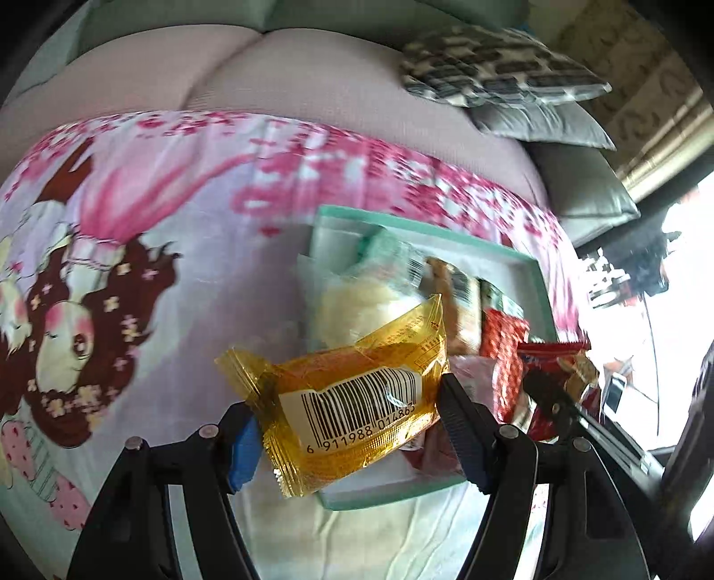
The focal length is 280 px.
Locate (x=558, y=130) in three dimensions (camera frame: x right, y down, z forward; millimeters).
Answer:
(453, -395, 386)

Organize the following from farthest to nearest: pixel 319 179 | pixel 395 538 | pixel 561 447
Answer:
pixel 319 179 → pixel 395 538 → pixel 561 447

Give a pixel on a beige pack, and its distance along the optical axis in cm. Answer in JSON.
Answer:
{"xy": [464, 312], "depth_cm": 20.7}

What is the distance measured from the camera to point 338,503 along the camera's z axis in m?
0.15

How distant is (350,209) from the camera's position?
0.721 feet

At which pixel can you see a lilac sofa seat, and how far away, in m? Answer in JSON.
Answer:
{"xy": [313, 76], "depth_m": 0.322}

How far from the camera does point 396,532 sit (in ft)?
0.55

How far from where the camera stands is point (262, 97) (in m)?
0.29

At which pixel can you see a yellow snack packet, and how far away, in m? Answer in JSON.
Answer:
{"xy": [357, 402], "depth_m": 0.094}

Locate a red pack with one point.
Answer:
[502,353]

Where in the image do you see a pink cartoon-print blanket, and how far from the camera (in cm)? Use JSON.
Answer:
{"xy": [156, 214], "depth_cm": 18.8}

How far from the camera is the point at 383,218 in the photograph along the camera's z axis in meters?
0.23

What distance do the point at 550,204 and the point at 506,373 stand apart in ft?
1.60

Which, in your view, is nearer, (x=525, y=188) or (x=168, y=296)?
(x=168, y=296)

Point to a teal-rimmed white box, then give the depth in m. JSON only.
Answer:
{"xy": [504, 254], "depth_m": 0.295}

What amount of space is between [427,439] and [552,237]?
44.2cm

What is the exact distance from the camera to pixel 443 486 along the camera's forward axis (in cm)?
16.9

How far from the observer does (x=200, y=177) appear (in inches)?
8.39

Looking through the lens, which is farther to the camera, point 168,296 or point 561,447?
point 168,296

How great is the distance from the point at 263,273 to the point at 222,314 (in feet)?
0.15

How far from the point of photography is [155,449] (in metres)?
0.06

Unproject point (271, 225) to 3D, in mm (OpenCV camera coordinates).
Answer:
(-73, -71, 223)
